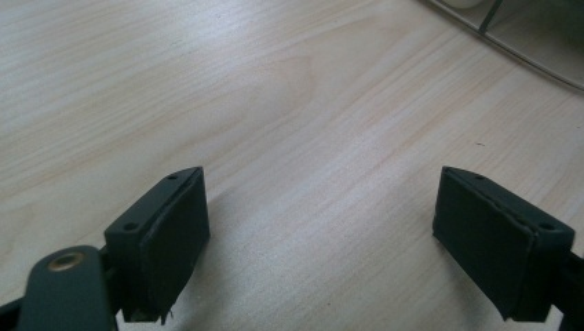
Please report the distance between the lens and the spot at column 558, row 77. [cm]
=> 13.8 cm
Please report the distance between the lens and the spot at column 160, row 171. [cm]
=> 11.7 cm
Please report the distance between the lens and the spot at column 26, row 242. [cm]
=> 10.3 cm
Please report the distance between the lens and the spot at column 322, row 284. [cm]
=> 9.7 cm
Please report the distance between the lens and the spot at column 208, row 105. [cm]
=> 13.3 cm
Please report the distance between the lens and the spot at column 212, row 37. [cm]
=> 15.4 cm
